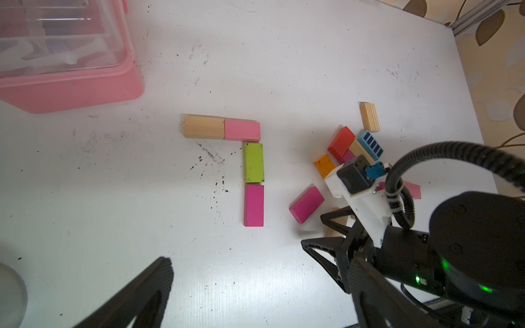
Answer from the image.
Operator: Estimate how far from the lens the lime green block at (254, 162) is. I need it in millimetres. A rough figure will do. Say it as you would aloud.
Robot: Two hundred ninety-four millimetres
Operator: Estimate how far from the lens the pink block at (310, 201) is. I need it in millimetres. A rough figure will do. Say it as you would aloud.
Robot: Three hundred eighteen millimetres
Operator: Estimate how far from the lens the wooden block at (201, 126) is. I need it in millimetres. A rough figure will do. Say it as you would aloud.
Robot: Two hundred eighty millimetres
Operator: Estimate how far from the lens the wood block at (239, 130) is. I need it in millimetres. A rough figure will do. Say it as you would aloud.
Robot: Two hundred ninety-seven millimetres
